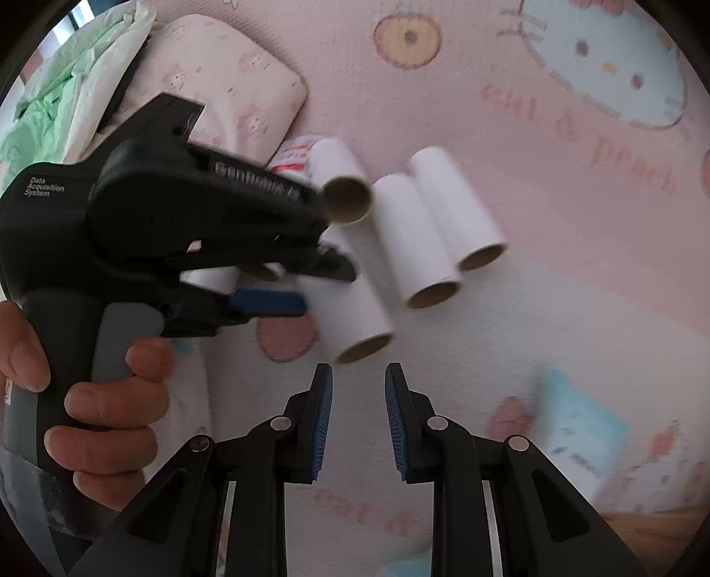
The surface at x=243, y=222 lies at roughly 3.4 in from the camera.
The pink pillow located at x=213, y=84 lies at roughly 8.6 in from the camera.
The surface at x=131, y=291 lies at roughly 2.7 in from the camera.
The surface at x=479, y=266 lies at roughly 7.8 in from the camera.
